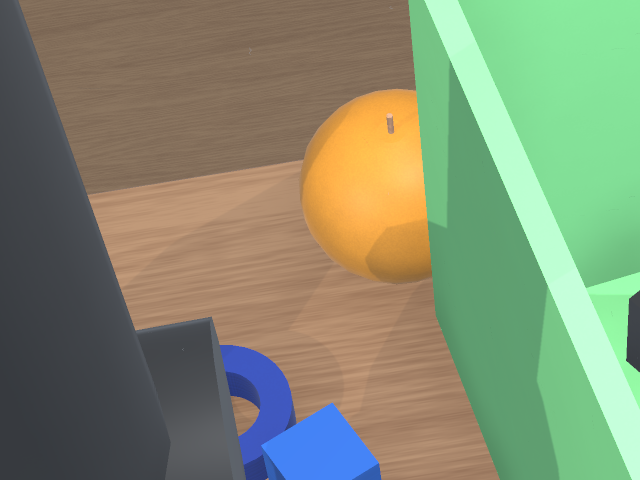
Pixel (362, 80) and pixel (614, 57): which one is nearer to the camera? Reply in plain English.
Going with pixel (614, 57).

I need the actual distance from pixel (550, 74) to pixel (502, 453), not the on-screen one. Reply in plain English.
approx 14.9 centimeters

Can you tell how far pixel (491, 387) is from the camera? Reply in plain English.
Estimated at 80.8 centimeters.

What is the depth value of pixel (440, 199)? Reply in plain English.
Pixel (440, 199) sits about 79.8 centimeters away.

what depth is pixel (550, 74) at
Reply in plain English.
Looks like 77.9 centimeters.

